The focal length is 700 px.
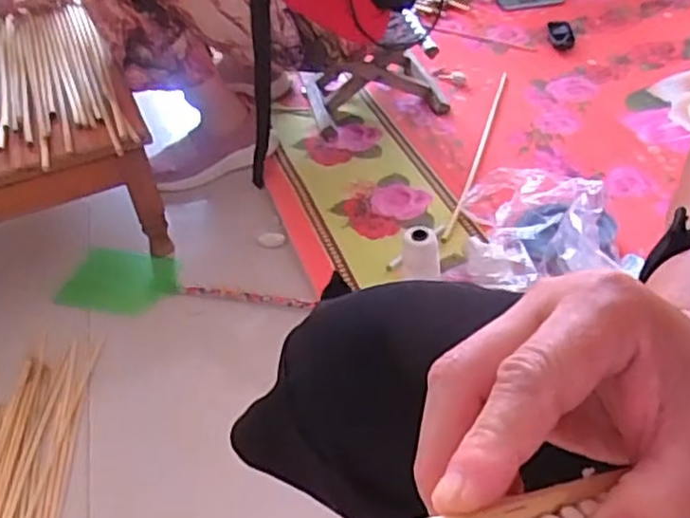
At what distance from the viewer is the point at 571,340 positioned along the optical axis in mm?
189

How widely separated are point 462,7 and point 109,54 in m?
0.959

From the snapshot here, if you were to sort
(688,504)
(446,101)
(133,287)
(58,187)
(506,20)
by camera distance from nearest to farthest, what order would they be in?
(688,504) → (58,187) → (133,287) → (446,101) → (506,20)

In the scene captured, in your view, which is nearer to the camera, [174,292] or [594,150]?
[174,292]

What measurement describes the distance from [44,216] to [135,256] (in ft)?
0.574

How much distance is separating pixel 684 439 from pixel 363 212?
3.288ft

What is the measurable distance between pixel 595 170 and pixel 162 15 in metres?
0.775

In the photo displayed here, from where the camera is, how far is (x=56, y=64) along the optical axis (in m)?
1.161

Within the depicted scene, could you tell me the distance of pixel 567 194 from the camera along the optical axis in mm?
1086

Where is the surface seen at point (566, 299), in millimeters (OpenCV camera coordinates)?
(66, 12, 205)

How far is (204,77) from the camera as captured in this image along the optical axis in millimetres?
1226

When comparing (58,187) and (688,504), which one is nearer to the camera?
(688,504)

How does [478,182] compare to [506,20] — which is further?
[506,20]

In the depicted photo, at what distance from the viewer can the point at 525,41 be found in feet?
5.284

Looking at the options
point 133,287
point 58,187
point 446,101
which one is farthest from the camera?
point 446,101

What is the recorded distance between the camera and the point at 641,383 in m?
0.198

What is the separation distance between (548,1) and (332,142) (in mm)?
803

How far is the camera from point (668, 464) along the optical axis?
183 millimetres

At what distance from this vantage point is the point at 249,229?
4.260ft

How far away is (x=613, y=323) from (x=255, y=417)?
0.219m

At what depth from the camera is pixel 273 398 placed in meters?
0.366

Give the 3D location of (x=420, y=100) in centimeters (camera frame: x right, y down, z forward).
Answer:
(15.7, -33.1, 144.2)

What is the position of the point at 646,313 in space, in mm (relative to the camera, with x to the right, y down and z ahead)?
(88, 16, 198)
